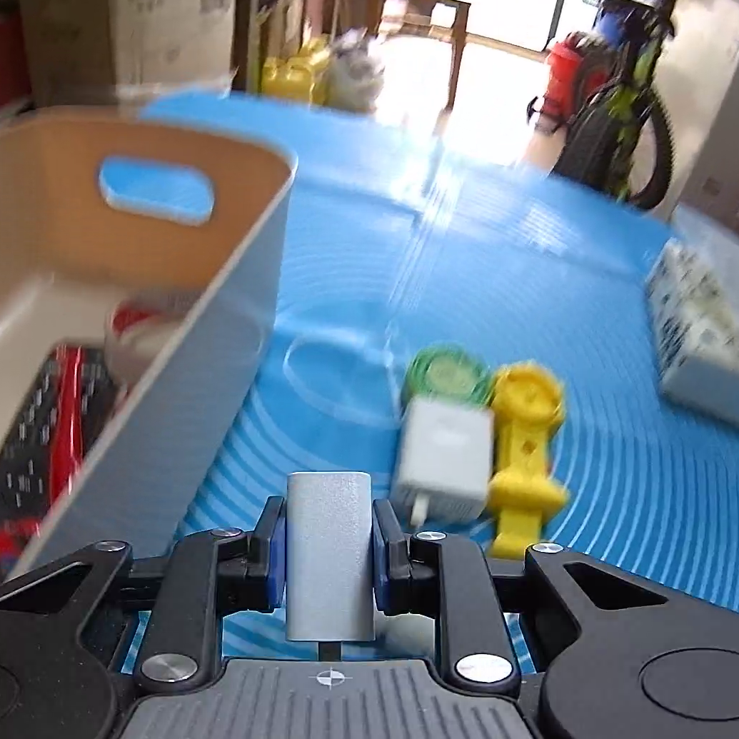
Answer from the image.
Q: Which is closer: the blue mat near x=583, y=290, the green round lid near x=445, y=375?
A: The green round lid
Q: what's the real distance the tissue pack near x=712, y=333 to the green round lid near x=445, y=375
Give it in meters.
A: About 0.19 m
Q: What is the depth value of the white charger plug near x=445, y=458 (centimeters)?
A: About 25 cm
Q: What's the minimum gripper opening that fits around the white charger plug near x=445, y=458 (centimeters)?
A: About 5 cm
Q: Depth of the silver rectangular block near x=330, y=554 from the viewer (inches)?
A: About 5 in
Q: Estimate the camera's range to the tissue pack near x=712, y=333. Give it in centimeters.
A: About 29 cm
